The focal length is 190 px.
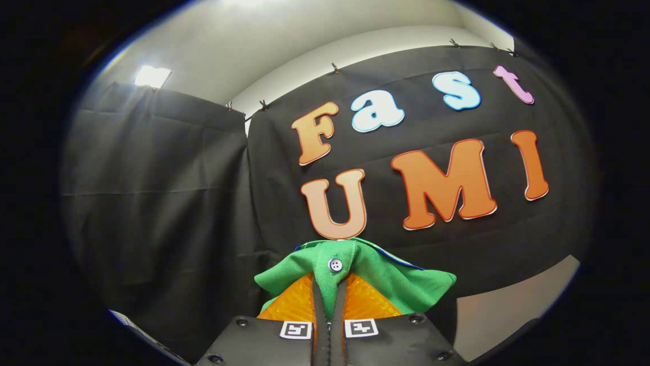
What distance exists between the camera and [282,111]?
137.0cm

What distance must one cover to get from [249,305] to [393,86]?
177.9 centimetres

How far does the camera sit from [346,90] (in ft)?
3.40

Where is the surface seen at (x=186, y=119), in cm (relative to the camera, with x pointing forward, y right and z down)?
(96.5, -97.2, -53.9)

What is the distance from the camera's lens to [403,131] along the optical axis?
2.559 feet

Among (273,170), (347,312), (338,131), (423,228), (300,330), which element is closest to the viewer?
(300,330)

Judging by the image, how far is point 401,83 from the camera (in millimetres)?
820

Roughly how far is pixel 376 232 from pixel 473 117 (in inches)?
30.11

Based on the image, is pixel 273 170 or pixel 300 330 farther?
pixel 273 170

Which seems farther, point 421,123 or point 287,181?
point 287,181

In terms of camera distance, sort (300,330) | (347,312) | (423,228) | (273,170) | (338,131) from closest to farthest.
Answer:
(300,330) < (347,312) < (423,228) < (338,131) < (273,170)

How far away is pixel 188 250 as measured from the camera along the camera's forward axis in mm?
789

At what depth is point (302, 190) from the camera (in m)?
1.07

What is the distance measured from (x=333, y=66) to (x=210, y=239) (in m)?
1.66

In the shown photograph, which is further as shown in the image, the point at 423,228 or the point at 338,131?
the point at 338,131

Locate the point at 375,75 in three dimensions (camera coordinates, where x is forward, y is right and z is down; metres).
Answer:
(0.934, 0.300, -0.765)

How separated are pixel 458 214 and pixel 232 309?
4.546 ft

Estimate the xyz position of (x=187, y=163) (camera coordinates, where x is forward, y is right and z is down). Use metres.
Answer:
(0.966, -0.892, -0.166)

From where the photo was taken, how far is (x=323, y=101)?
3.719ft

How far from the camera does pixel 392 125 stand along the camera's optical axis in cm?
81.8

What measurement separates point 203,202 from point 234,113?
985mm

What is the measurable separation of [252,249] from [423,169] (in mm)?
1185

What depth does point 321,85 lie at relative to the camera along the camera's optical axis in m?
1.18
